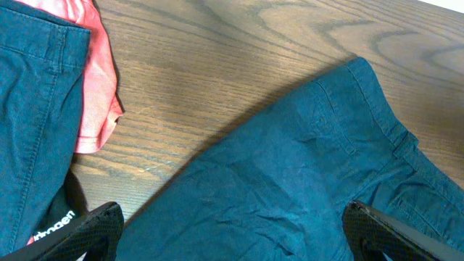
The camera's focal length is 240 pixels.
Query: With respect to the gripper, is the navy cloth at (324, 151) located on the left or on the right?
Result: Right.
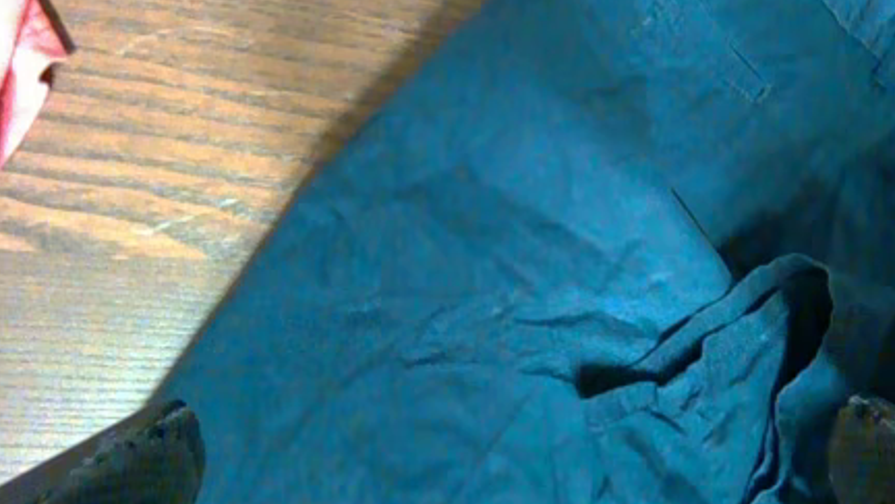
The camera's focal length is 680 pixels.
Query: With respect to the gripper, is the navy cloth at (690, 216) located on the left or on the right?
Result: Right.
